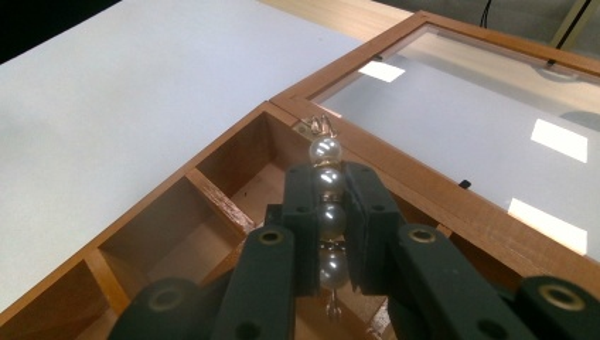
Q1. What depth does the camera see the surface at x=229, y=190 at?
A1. 21.4 cm

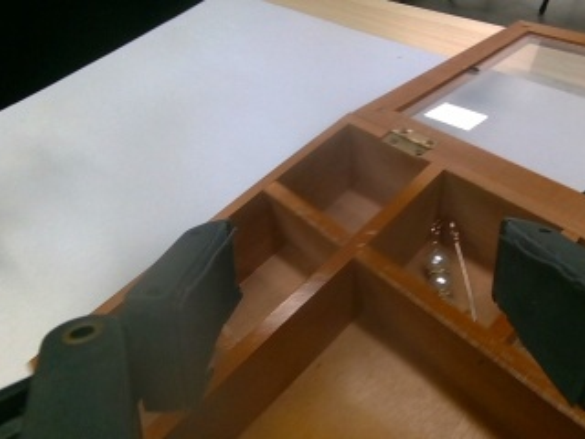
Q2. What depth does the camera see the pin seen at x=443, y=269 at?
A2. 20.3 cm

